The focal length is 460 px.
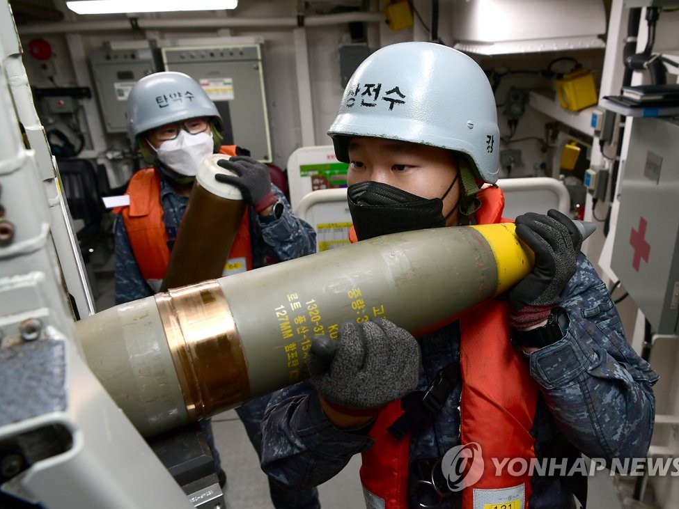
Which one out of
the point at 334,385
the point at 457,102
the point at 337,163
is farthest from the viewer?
the point at 337,163

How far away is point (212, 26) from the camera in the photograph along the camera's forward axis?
426 centimetres

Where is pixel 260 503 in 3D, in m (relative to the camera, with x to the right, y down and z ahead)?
(-0.42, 1.32, 2.42)

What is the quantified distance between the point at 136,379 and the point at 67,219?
27.8 inches

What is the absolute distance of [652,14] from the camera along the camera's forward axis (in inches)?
75.4

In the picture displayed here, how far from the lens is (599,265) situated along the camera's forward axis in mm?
2612

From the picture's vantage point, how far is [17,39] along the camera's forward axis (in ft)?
2.97

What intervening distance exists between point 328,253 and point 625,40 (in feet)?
7.79

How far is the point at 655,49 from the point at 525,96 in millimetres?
1890

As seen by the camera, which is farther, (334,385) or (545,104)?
(545,104)

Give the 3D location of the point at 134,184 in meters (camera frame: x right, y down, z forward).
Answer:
(-0.97, -0.33, 2.16)

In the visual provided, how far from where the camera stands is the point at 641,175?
69.1 inches

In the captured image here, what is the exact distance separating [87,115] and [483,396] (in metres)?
4.90

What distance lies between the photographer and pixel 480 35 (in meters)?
3.05

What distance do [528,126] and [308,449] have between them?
4059 millimetres

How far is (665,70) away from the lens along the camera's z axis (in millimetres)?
1913

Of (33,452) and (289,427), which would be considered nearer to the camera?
(33,452)

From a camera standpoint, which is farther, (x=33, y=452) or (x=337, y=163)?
(x=337, y=163)

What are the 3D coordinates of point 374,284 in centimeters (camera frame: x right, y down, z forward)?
(6, 5, 81)

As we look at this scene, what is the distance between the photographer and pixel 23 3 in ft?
12.2

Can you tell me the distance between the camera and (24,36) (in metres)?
4.24

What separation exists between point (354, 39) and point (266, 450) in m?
4.11

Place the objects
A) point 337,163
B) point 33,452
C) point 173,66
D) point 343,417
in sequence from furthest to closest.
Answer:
point 173,66, point 337,163, point 343,417, point 33,452
